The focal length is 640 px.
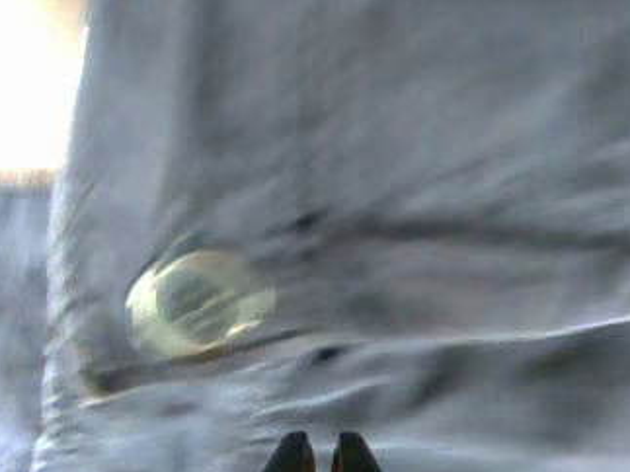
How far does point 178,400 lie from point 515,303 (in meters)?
0.084

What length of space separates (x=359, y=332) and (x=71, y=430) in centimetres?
6.3

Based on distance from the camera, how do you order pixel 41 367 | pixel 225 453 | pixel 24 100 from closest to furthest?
pixel 24 100
pixel 41 367
pixel 225 453

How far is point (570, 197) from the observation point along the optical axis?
5.94 inches

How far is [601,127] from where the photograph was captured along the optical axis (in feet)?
0.477

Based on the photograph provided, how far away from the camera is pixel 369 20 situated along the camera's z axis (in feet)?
0.377

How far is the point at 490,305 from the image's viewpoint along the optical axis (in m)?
0.154

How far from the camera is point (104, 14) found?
0.323 feet

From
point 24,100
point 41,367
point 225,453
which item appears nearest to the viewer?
point 24,100

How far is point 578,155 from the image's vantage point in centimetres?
14.6

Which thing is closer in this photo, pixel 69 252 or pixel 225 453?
pixel 69 252

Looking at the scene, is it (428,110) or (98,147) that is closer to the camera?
(98,147)

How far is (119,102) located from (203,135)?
15 mm

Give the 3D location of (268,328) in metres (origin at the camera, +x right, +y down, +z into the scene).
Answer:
(-0.010, 0.020, 0.135)

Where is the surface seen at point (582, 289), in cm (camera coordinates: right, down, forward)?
(7.0, 1.4, 16.4)

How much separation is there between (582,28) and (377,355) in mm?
85

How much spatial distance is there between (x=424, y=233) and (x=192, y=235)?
0.051 m

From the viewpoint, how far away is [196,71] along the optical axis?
0.354 ft

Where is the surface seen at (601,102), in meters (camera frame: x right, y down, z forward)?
(0.065, -0.030, 0.142)

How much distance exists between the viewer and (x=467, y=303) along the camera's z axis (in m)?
0.151

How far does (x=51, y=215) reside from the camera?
0.108m

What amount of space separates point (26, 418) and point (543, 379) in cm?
12.8

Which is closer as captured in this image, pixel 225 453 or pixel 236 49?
pixel 236 49
